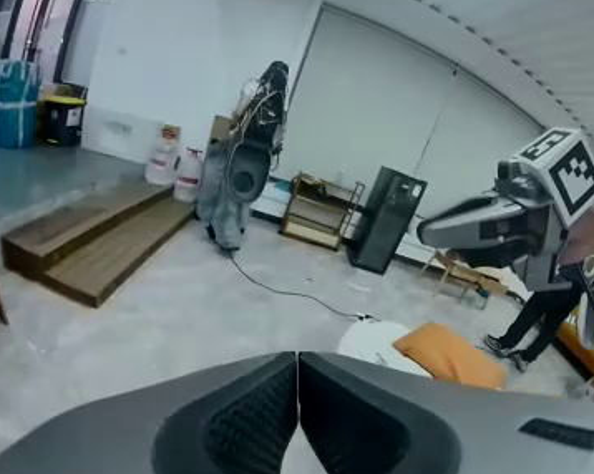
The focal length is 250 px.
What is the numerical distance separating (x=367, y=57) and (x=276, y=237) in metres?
2.293

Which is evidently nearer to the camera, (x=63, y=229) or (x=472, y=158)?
(x=63, y=229)

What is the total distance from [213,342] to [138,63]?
295.9cm

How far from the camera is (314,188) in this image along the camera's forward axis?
110.02 inches

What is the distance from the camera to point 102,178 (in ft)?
5.706

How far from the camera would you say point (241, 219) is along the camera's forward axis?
2.095m

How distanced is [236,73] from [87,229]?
2.072 meters

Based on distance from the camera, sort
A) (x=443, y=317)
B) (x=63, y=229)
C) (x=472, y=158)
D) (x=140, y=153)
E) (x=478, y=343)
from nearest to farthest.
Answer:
1. (x=63, y=229)
2. (x=478, y=343)
3. (x=443, y=317)
4. (x=140, y=153)
5. (x=472, y=158)

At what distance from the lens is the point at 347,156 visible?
2807 mm

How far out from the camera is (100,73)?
2138 mm

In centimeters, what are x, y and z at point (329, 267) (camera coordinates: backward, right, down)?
(-237.0, 31.0, 29.6)

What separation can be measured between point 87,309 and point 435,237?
1448 millimetres

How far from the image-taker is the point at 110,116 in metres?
2.228

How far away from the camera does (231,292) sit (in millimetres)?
1562

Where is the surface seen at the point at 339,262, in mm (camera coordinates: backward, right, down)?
(-2529, 433, 265)

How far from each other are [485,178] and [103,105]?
493.5 cm

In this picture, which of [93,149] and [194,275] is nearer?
[194,275]

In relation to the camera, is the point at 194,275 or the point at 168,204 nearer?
the point at 194,275

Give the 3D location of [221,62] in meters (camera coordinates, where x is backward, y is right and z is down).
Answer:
(-2.235, -0.794, -1.836)

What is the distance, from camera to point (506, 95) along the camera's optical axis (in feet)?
7.773

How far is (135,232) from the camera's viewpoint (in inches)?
62.20

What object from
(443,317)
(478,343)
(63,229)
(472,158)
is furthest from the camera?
(472,158)

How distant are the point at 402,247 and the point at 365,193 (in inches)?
33.76
